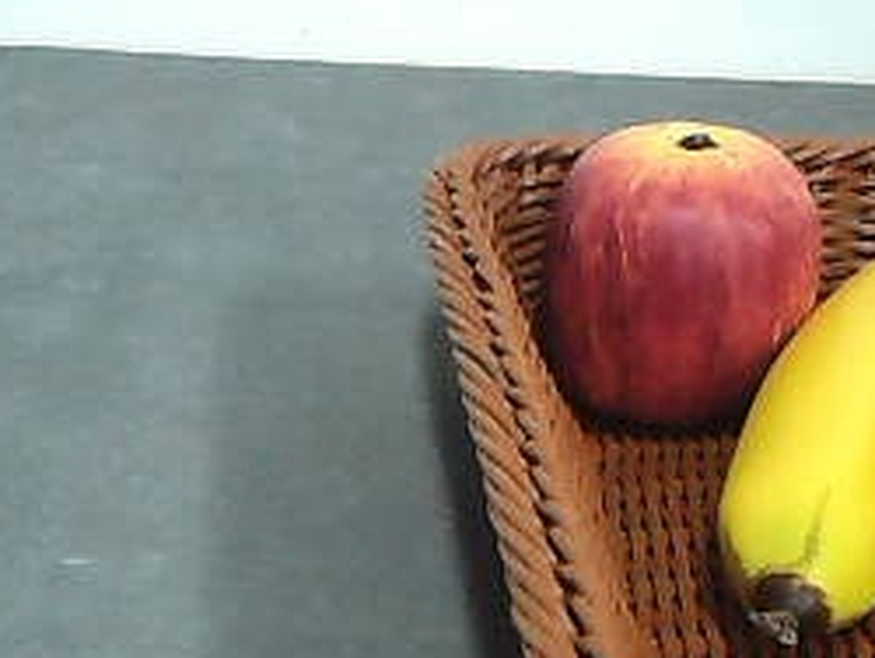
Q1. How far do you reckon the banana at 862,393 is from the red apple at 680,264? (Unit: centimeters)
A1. about 5.5 cm

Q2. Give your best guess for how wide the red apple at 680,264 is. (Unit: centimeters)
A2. about 6.6 cm

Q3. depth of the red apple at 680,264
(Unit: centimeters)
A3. about 37.7 cm

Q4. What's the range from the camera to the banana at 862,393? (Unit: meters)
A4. about 0.353 m

